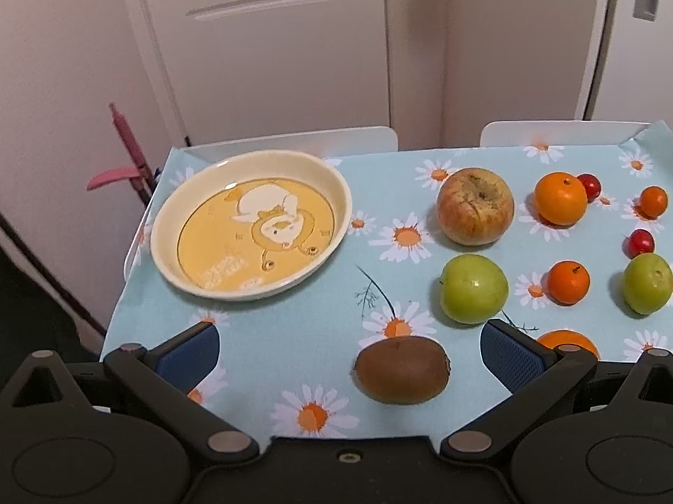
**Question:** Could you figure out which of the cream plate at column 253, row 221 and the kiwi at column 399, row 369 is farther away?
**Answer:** The cream plate.

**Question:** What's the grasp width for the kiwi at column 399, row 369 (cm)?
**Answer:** 6.7 centimeters.

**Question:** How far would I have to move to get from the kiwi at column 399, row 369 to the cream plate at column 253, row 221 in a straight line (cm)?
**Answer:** 22.6 centimeters.

